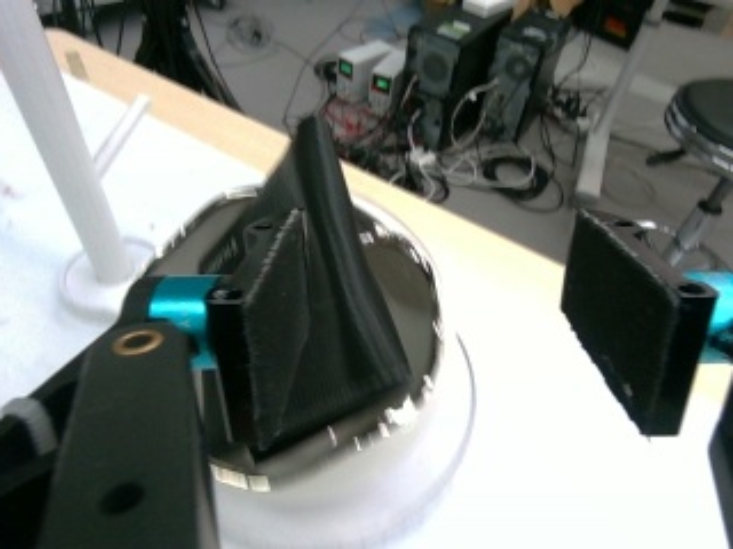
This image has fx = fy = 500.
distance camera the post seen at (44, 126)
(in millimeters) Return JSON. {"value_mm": 230}
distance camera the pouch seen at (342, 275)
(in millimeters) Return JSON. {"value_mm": 147}
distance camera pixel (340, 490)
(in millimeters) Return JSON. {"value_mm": 227}
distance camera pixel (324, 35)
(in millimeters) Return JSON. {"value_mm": 2200}
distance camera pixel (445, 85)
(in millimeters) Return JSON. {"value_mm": 1438}
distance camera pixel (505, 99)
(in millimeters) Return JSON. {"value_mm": 1568}
